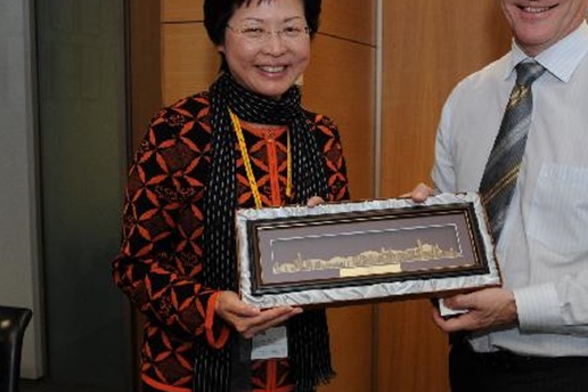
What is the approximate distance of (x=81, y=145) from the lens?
342 centimetres

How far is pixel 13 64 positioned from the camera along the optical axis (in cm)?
304

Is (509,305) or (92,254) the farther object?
(92,254)

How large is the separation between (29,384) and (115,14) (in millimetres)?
1617

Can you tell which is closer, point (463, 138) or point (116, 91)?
point (463, 138)

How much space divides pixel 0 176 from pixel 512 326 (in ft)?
6.93

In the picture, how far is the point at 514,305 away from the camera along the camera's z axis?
151cm

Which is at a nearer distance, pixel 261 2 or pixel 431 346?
pixel 261 2

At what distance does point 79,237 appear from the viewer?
137 inches

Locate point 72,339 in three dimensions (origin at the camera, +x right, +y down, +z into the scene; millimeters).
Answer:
(-977, 632, 3620)

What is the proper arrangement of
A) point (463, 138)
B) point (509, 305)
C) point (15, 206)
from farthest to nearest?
point (15, 206), point (463, 138), point (509, 305)

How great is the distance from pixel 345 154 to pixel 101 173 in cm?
104

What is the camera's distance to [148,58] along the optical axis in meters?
3.42

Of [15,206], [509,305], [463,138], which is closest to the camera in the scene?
[509,305]

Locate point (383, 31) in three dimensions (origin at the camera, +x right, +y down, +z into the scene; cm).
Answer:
(40, -73, 358)

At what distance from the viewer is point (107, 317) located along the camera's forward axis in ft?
11.9

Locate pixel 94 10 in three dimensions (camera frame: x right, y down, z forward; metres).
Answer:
(-0.81, -0.76, 3.37)

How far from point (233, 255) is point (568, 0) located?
0.83 meters

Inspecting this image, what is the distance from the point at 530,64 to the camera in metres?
1.65

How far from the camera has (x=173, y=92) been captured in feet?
8.19

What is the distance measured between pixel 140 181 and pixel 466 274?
0.67 metres

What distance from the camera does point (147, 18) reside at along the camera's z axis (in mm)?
3392

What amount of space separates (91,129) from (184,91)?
1.08 meters
